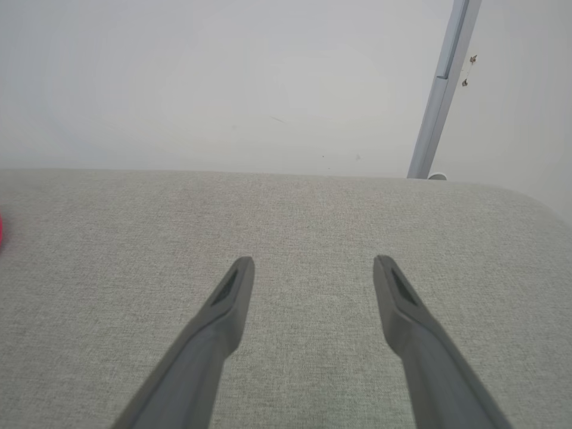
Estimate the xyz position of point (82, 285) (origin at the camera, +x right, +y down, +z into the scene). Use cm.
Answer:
(-15.4, 5.4, 22.9)

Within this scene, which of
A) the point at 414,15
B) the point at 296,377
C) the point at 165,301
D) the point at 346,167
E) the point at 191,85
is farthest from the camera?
the point at 346,167

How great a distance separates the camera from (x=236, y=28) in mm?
432

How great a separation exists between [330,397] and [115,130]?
0.55 meters

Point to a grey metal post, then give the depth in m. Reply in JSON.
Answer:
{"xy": [441, 89], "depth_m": 0.483}

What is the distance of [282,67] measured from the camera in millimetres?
466

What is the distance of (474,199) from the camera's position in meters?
0.36

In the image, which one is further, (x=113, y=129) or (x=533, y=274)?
(x=113, y=129)

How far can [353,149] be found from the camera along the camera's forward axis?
0.55 metres

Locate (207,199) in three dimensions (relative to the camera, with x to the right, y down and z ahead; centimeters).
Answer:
(-8.6, -1.7, 32.8)

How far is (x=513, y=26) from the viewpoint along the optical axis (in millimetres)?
423

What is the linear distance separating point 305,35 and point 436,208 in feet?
1.05

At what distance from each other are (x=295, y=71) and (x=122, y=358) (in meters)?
0.44

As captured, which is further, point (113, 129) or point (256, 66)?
point (113, 129)

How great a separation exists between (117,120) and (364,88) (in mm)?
430

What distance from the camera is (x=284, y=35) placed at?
0.44 m

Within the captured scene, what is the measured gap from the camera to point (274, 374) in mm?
180

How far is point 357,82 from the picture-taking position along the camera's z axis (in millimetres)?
477
